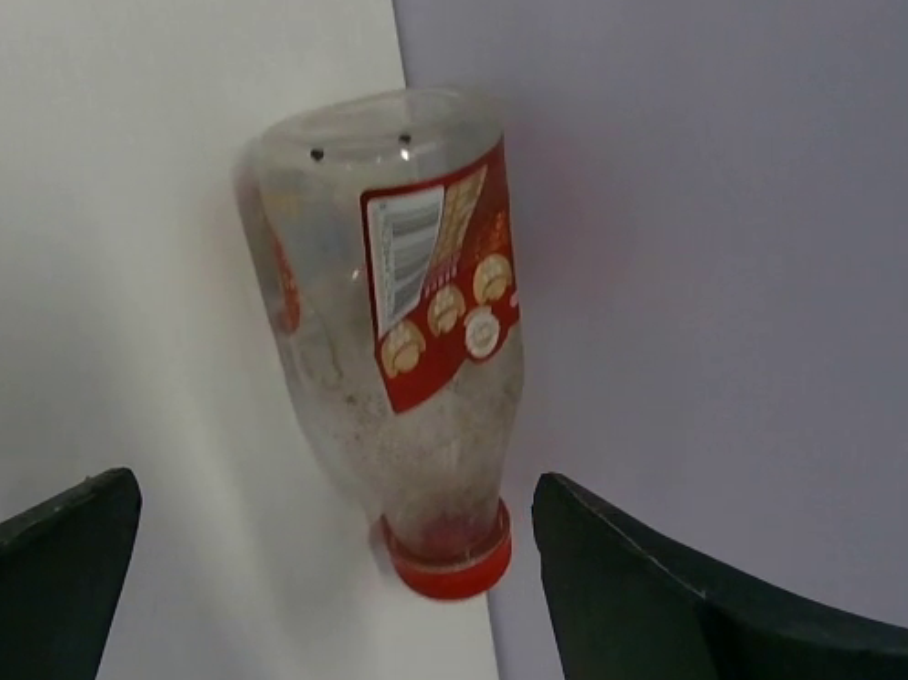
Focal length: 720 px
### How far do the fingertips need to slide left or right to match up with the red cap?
right 2.9 cm

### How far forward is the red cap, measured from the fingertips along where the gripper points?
approximately 1.4 cm

